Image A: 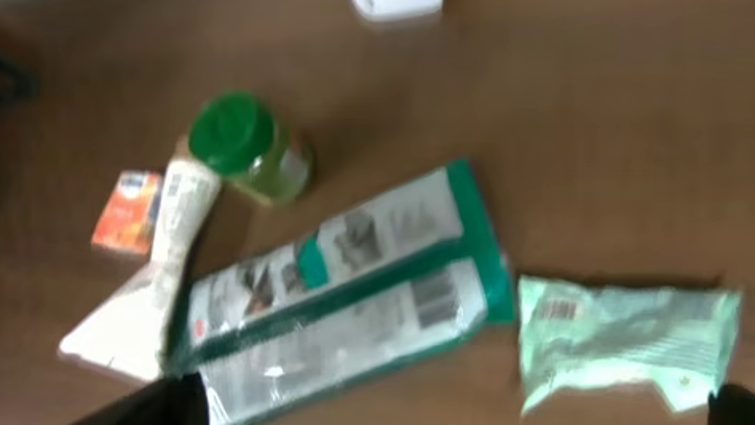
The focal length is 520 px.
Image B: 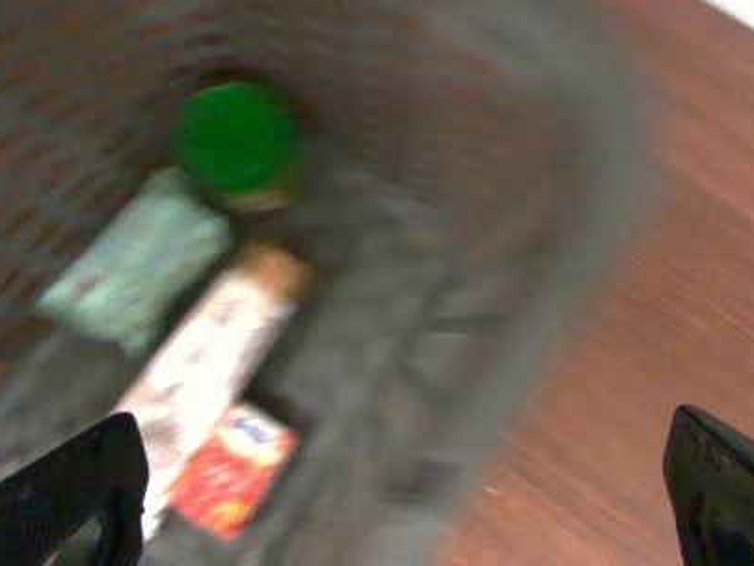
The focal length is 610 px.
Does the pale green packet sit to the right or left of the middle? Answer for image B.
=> left
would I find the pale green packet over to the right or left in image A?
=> right
